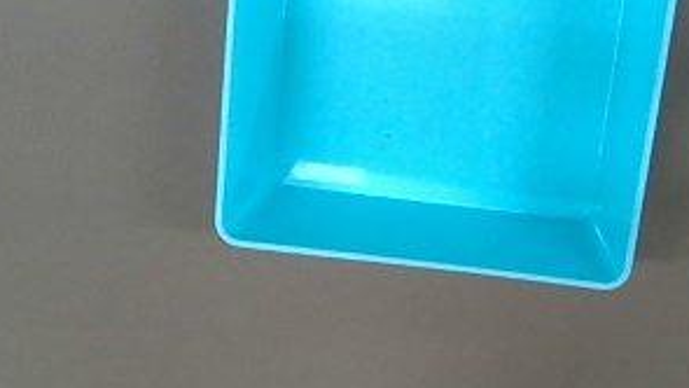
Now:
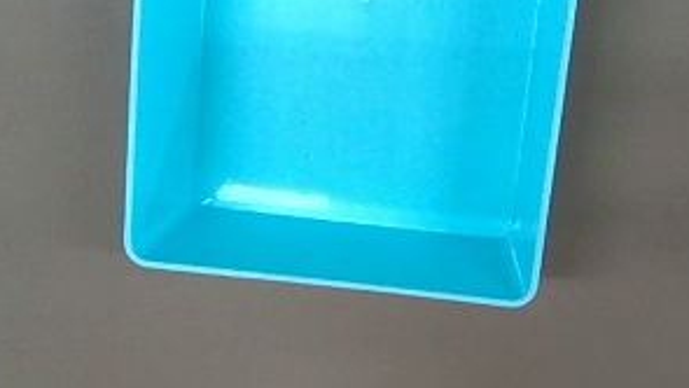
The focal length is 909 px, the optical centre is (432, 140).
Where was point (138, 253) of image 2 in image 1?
[229, 232]
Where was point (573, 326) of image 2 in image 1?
[652, 308]
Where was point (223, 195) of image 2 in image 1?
[300, 173]
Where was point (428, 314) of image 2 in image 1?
[507, 295]
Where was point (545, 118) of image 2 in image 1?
[639, 99]
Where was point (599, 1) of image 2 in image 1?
out of view
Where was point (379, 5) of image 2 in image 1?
out of view
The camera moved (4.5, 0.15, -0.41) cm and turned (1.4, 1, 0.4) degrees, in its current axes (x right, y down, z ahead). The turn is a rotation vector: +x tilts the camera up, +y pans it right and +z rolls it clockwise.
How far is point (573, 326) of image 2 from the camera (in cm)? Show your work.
In image 1: (652, 308)
Lens distortion: small
With the camera's turn undone = (652, 308) rotated by (-1.4, -1, -0.4) degrees = (638, 329)
Parallax in x = 638 - 573 = 65 px
Pixels from centre = 638 - 432 = 206 px
Depth = (focal length * move right - pixels from centre * move ahead) / parallax = (909 * 4.5 - 206 * (-0.41)) / 65 = (4090.5 - (-84.46)) / 65 = 4174.96 / 65 = 64.2 cm
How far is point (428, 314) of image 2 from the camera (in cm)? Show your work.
In image 1: (507, 295)
Lens distortion: small
With the camera's turn undone = (507, 295) rotated by (-1.4, -1, -0.4) degrees = (493, 317)
Parallax in x = 493 - 428 = 65 px
Pixels from centre = 493 - 432 = 61 px
Depth = (focal length * move right - pixels from centre * move ahead) / parallax = (909 * 4.5 - 61 * (-0.41)) / 65 = (4090.5 - (-25.01)) / 65 = 4115.51 / 65 = 63.3 cm
